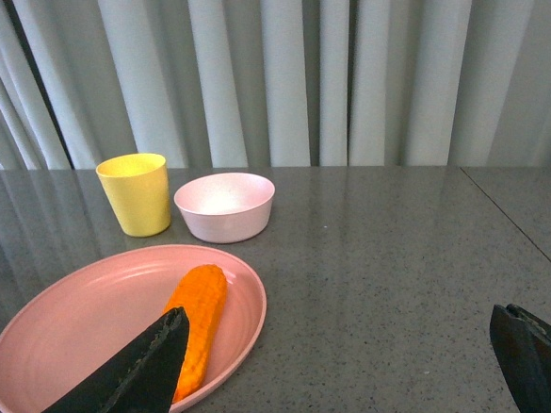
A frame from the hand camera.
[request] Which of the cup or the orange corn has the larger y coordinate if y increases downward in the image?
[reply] the orange corn
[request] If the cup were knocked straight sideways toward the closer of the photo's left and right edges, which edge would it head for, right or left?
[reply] left
